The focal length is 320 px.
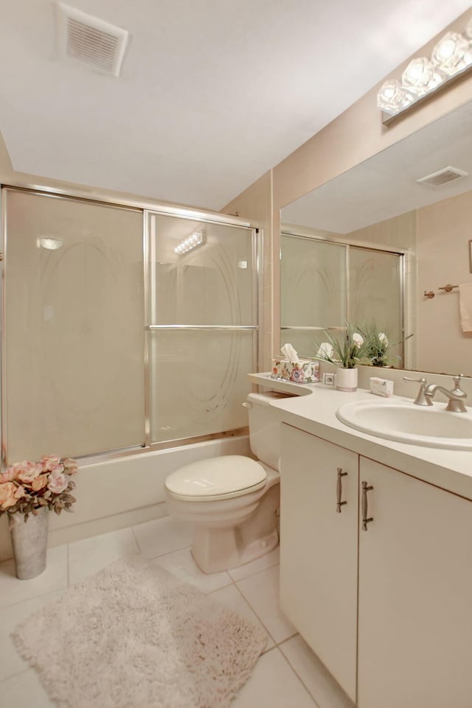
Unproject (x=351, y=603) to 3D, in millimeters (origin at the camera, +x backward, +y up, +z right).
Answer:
(-812, -643, 297)

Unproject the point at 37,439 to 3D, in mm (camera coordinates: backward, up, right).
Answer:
(-1698, -460, -1065)

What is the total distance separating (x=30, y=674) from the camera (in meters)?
1.02

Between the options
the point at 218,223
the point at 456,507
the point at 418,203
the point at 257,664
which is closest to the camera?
the point at 456,507

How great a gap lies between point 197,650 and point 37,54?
226 cm

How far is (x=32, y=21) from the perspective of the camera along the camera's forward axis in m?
1.10

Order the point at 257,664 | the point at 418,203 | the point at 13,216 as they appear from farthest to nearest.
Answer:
the point at 13,216
the point at 418,203
the point at 257,664

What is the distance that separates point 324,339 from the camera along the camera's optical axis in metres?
1.71

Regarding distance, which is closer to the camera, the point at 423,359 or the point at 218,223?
the point at 423,359

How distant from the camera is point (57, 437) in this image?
174cm

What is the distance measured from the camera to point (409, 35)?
1.15 meters

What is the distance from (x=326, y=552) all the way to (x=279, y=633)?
529 millimetres

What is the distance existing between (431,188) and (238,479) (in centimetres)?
141

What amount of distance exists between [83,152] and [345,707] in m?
2.66

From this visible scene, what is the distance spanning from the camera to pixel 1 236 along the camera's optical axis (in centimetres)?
156

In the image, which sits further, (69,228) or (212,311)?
(212,311)

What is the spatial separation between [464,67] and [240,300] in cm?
152

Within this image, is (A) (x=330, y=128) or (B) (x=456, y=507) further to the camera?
(A) (x=330, y=128)

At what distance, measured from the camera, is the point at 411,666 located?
2.20 feet

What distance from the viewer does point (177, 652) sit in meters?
1.08

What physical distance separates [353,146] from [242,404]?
1636 mm

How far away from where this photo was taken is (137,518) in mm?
1854

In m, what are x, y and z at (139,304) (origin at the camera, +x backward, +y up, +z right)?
(-1.92, 0.30, -0.58)
